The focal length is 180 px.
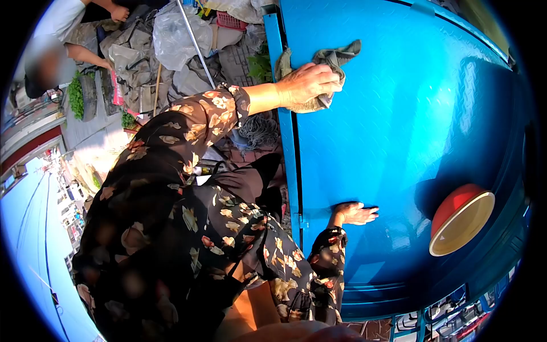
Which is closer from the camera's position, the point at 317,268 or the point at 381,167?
the point at 317,268

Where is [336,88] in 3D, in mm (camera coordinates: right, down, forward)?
(156, -174, 351)

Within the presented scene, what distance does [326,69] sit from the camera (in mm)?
332

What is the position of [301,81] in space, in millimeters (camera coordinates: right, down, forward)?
(71, -177, 339)

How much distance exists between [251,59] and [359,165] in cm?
49.8

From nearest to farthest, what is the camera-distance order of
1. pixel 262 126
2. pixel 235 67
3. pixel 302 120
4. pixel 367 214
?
pixel 302 120, pixel 367 214, pixel 235 67, pixel 262 126

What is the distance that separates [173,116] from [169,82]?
42.95 inches

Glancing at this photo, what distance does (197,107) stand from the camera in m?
0.26

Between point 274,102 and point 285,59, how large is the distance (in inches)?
4.75

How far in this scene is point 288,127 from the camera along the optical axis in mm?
492

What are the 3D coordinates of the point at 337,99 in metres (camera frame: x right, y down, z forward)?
(0.173, -0.164, 0.389)

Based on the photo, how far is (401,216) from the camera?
0.53 m

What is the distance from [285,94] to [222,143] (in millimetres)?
1007

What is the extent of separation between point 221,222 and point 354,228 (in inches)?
22.73

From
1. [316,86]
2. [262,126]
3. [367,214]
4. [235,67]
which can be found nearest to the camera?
[316,86]

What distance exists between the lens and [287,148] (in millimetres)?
529

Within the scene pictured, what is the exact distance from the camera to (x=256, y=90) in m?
0.32

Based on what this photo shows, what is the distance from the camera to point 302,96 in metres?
0.35

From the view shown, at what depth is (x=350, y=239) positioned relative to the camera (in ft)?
2.15

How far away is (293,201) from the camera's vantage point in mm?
648

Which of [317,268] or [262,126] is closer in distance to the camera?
[317,268]

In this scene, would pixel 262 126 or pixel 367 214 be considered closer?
pixel 367 214

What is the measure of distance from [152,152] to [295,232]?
71.4cm
